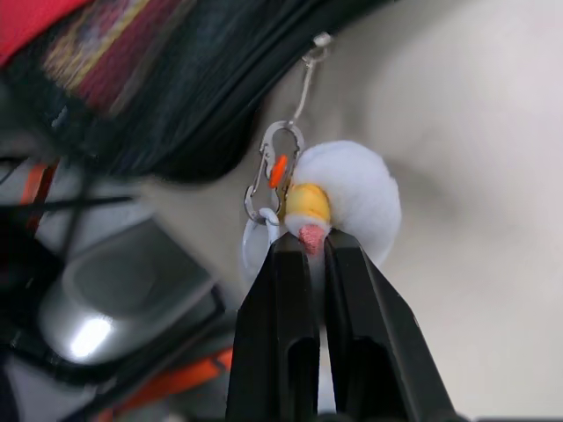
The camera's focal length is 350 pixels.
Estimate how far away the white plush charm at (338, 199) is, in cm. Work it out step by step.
Real size: about 3.1 cm
Edges: (288, 193), (400, 207)
Size in pixels = sqrt((400 - 288)^2 + (207 - 193)^2) = 113 px
Depth = focal length * real size / size in pixels = 350 * 3.1 / 113 = 9.6 cm
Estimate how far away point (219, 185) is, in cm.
14.4
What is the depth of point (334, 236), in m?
0.083
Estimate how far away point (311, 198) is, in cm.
8.9
